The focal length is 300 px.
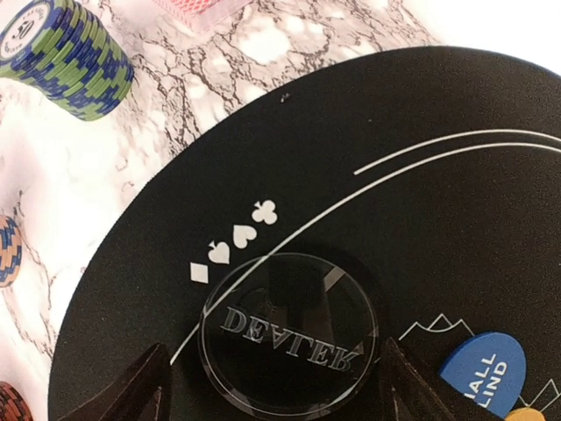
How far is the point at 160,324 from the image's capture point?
0.104 meters

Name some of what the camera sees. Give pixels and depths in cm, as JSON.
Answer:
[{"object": "mat", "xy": [421, 175], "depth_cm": 10.6}]

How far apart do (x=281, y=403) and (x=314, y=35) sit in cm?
15.2

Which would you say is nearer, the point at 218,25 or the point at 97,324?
the point at 97,324

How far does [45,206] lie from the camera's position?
0.119 metres

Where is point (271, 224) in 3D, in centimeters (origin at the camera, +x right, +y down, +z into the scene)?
(-0.1, 0.6, 10.7)

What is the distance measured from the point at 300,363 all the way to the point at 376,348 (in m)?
0.027

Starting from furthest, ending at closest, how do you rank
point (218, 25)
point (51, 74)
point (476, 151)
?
point (218, 25), point (476, 151), point (51, 74)

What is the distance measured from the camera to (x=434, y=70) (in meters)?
0.113

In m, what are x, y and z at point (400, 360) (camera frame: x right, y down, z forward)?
(0.038, 0.046, 0.078)

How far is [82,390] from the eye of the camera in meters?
0.101

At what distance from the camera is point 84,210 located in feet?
0.382

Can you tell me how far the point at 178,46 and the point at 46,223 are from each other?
0.107 m

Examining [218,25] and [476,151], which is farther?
[218,25]

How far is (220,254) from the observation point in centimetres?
10.7

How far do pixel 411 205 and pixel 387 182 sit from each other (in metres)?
0.012

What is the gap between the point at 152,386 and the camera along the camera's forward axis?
0.249 feet

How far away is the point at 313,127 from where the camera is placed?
112mm
